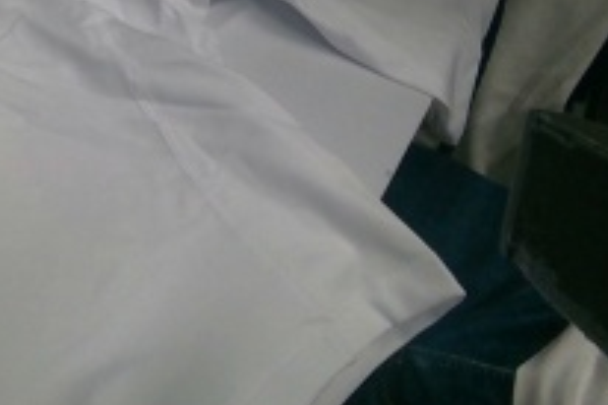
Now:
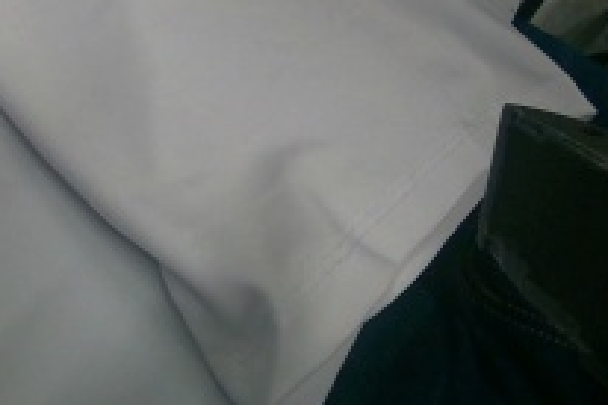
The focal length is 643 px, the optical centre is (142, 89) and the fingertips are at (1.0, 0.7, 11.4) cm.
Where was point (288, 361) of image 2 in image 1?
out of view
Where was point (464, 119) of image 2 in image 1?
[319, 313]
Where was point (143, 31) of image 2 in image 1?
out of view
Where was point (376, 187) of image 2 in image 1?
[209, 404]
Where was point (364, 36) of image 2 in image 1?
[216, 223]
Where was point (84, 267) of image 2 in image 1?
out of view
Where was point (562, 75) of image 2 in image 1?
[428, 252]
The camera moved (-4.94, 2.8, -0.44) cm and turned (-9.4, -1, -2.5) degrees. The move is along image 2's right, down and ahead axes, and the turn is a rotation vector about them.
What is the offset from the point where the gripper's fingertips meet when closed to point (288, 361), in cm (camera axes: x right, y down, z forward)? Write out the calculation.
Match in image 1: out of view, so can't triangulate
Depth ~ 14.5 cm
Right of the camera = (x - centre x) * depth / focal length = (288 - 142) * 14.5 / 643 = 3.3 cm
Down from the camera = (y - centre y) * depth / focal length = (361 - 89) * 14.5 / 643 = 6.1 cm
From the fingertips = (right, down, depth) - fingertips = (3.3, 6.1, 14.5) - (1.0, 0.7, 11.4) = (2.3, 5.4, 3.1) cm
Between the fingers? no
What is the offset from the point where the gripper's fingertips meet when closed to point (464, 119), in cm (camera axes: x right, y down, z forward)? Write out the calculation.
Match in image 1: (319, 313)
Lens distortion: small
Corrected for the turn = (319, 313) rotated by (9.4, 1, 2.5) degrees = (316, 208)
Parallax in x = 316 - 464 = -148 px
Pixels from centre = 316 - 142 = 174 px
Depth = (focal length * move right - pixels from centre * move ahead) / parallax = (643 * (-4.94) - 174 * (-0.44)) / (-148) = (-3176.42 - (-76.56)) / (-148) = -3099.86 / (-148) = 20.9 cm
Right of the camera = (x - centre x) * depth / focal length = (464 - 142) * 20.9 / 643 = 10.5 cm
Down from the camera = (y - centre y) * depth / focal length = (119 - 89) * 20.9 / 643 = 1.0 cm
From the fingertips = (right, down, depth) - fingertips = (10.5, 1.0, 20.9) - (1.0, 0.7, 11.4) = (9.5, 0.3, 9.5) cm
Between the fingers? no
